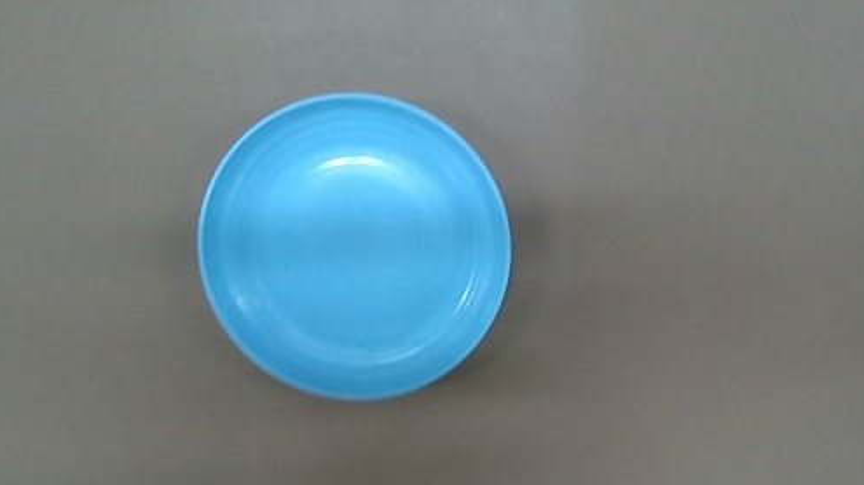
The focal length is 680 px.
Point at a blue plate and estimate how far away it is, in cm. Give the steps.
Pixel: (355, 245)
Edge pixels: (199, 246), (510, 246)
Size in pixels = 510 − 199 = 311 px
True size ≈ 19.7 cm
Depth = focal length × true size ÷ size in pixels = 680 × 19.7 ÷ 311 = 43.1 cm
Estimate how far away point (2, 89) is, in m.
0.411
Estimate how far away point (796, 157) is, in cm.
45.0
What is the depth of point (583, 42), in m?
0.421
